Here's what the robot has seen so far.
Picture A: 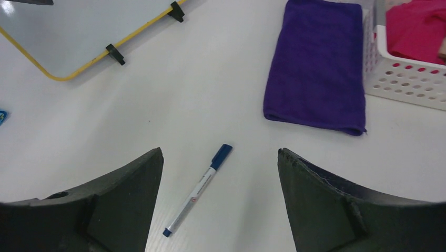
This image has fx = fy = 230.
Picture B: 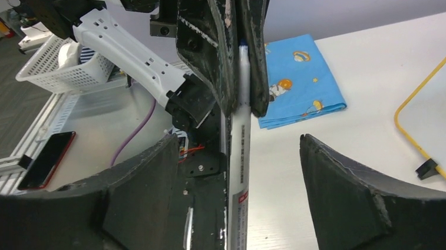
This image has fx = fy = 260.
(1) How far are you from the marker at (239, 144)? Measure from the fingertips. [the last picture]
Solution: 2.5 centimetres
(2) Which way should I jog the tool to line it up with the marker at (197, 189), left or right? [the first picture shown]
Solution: Left
